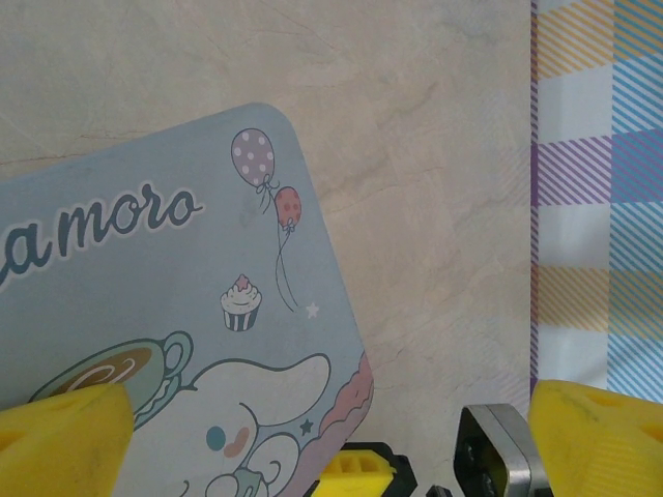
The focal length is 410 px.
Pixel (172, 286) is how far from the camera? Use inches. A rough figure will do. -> 4 in or so.
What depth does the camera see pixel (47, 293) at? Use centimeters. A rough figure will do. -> Depth: 8 cm.
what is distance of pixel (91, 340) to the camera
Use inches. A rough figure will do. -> 4 in.
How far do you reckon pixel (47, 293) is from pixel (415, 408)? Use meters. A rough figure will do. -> Approximately 0.31 m.
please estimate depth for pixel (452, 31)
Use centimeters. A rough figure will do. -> 36 cm.
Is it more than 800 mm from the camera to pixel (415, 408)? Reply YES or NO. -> NO
